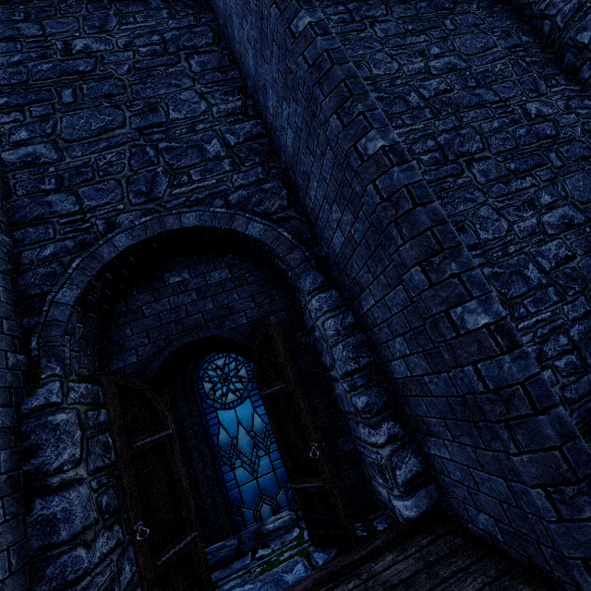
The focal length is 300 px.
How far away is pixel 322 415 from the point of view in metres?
3.96

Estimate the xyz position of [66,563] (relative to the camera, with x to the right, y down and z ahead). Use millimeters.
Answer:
(-1944, 2282, 2514)

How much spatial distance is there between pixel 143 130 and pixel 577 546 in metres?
6.04

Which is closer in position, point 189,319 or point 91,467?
point 91,467

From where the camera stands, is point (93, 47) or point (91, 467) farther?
point (93, 47)

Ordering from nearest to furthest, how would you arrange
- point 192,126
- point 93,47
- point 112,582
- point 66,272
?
point 112,582
point 66,272
point 192,126
point 93,47

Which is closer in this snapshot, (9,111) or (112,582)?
(112,582)

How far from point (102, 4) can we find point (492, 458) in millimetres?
8428

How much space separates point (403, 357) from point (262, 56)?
3.93m

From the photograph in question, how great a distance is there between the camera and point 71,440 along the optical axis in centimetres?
292

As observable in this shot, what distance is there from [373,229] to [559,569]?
2486 mm

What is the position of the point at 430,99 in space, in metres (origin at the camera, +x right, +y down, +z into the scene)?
(2.37, -3.43, 5.17)

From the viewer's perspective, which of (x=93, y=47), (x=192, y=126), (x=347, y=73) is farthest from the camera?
(x=93, y=47)

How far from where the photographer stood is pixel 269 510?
18.1 ft

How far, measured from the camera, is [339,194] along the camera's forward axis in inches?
115

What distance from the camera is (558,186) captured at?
479 cm

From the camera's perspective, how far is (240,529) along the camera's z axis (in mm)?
5379

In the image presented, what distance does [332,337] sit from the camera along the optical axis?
3.42 meters

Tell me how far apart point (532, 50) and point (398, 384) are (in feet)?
24.4

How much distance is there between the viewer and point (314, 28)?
8.73ft

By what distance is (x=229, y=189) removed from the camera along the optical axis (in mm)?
4168

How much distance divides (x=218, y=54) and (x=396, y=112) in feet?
10.5

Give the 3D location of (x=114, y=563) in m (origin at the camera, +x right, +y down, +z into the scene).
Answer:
(-1.78, 2.65, 2.92)
